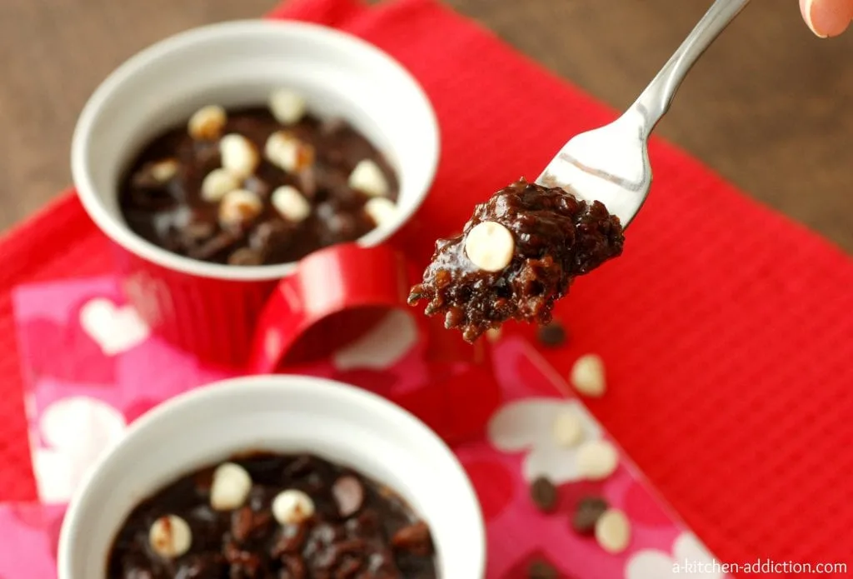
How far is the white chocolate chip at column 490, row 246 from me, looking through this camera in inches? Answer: 11.6
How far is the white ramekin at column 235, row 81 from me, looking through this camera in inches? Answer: 16.3
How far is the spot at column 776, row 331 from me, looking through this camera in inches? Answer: 15.9
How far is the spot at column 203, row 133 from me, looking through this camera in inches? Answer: 16.1
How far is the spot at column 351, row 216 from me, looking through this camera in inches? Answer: 15.3
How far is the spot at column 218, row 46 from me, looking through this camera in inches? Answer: 16.2
